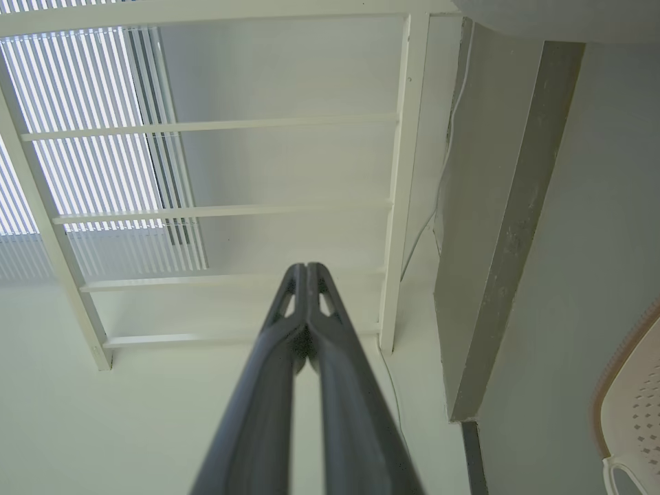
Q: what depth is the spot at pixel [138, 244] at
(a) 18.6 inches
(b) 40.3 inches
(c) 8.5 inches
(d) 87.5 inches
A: b
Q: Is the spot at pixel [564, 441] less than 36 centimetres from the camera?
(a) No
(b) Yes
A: a
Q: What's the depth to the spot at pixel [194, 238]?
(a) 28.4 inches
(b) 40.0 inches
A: b
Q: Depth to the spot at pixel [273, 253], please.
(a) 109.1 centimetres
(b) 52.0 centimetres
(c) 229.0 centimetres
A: a
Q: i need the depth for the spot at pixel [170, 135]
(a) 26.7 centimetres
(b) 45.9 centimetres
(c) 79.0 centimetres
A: c
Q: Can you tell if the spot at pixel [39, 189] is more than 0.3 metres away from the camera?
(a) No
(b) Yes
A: b
